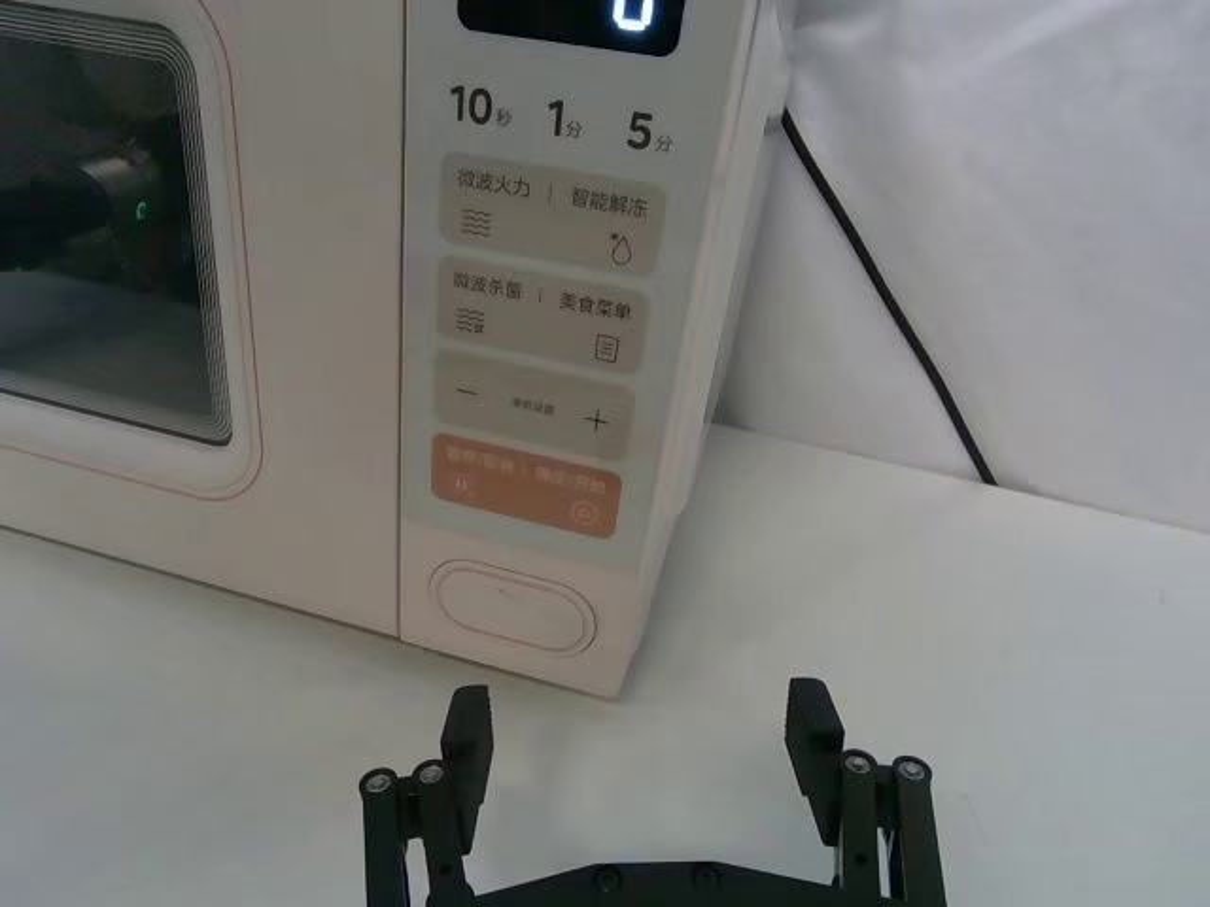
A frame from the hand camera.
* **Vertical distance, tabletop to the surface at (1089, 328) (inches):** 4
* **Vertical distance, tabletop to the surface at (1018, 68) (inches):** 9
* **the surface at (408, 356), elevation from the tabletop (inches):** 5
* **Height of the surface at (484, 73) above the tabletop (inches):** 8
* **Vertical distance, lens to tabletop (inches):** 8
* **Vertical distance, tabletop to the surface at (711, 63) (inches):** 8
